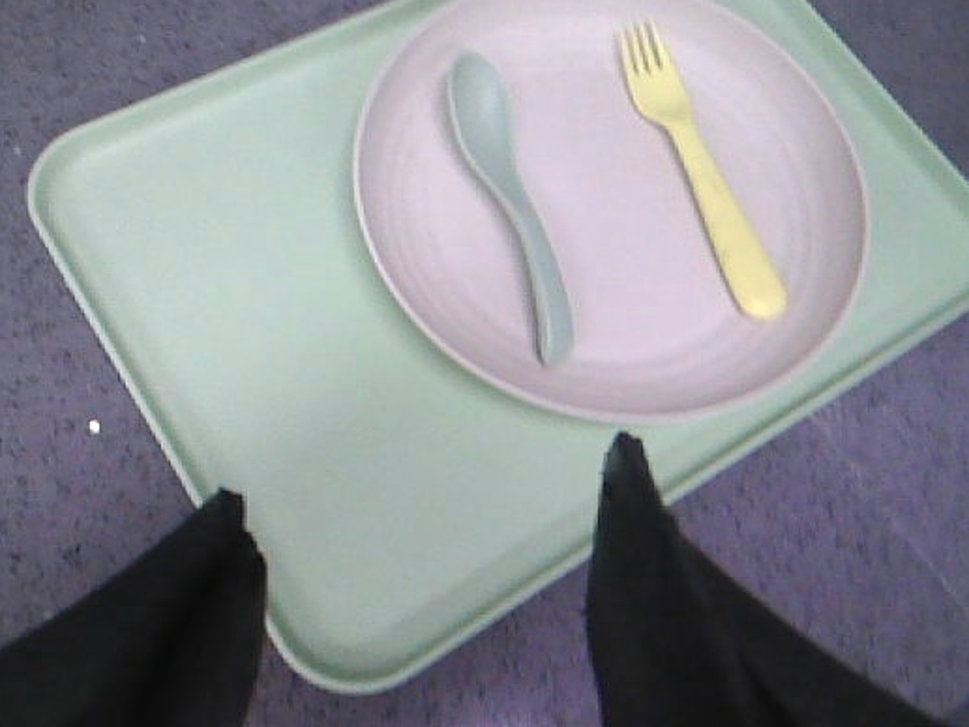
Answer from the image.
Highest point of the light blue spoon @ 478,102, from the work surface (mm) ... 15
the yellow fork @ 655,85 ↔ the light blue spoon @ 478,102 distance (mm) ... 90
